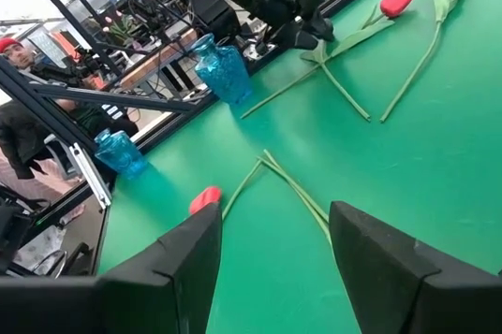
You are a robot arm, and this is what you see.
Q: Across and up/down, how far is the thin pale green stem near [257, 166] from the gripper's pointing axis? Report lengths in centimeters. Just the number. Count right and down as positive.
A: [-0.1, 8.5]
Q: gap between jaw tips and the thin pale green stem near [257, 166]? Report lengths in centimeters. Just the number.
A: 28.2
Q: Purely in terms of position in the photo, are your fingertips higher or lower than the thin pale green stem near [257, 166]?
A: lower
